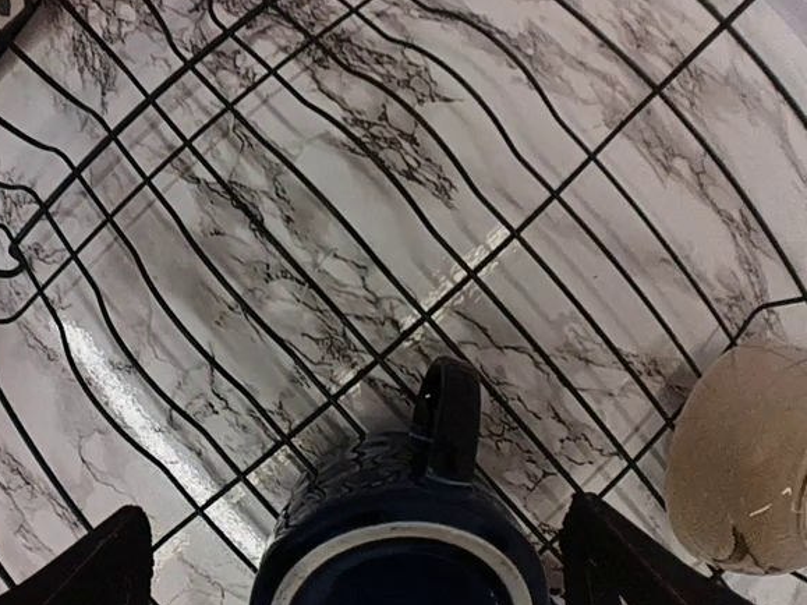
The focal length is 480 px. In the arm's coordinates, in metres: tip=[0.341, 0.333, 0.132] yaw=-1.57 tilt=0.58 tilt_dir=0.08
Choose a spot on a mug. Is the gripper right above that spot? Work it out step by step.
Mug: at (404, 535)
Where the gripper would land: (357, 519)
Offset right in the image ≈ 0.011 m
Offset up in the image ≈ -0.004 m
Image right, in the arm's axes = (cos(yaw), sin(yaw)) = (cos(-1.57), sin(-1.57)) = (0.001, -1.000)
Image up, in the arm's axes = (-sin(yaw), cos(yaw)) = (1.000, 0.001)
Move = offset right × image right + offset up × image up = 0.011 × (0.001, -1.000) + (-0.004) × (1.000, 0.001) = (-0.004, -0.011) m
Goal = tip + move = (0.341, 0.333) + (-0.004, -0.011) = (0.337, 0.322) m
Distance to move = √((-0.004)² + (-0.011)²) = 0.012 m
Lined up (within 0.02 m)? 0.012 < 0.02, so yes
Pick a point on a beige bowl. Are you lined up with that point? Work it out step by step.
Beige bowl: at (738, 466)
Where the gripper would land: (357, 519)
Offset right in the image ≈ 0.149 m
Offset up in the image ≈ -0.012 m, ignoring height (the point only appears above the landing spot because of the viewpoint)
Image right, in the arm's axes = (cos(yaw), sin(yaw)) = (cos(-1.57), sin(-1.57)) = (0.001, -1.000)
Image up, in the arm's axes = (-sin(yaw), cos(yaw)) = (1.000, 0.001)
Move = offset right × image right + offset up × image up = 0.149 × (0.001, -1.000) + (-0.012) × (1.000, 0.001) = (-0.012, -0.149) m
Goal = tip + move = (0.341, 0.333) + (-0.012, -0.149) = (0.329, 0.184) m
Distance to move = √((-0.012)² + (-0.149)²) = 0.149 m
Lined up (within 0.02 m)? 0.149 ≥ 0.02, so no
